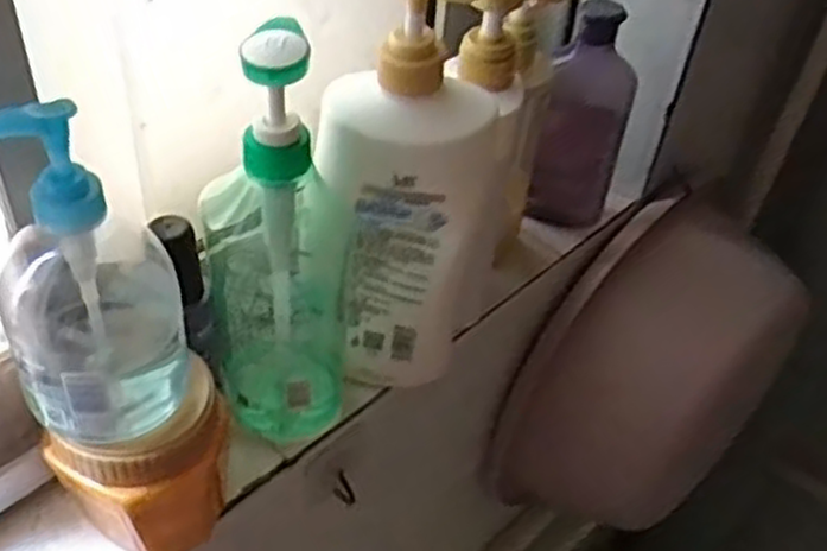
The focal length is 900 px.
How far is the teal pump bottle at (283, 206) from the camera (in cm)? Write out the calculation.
Edges: (247, 35), (305, 443)
Actual size ≈ 23.9 cm
Size in pixels = √((305 - 247)² + (443 - 35)²) = 412 px
Distance from the camera = focal length × actual size / size in pixels = 900 × 23.9 / 412 = 52.2 cm
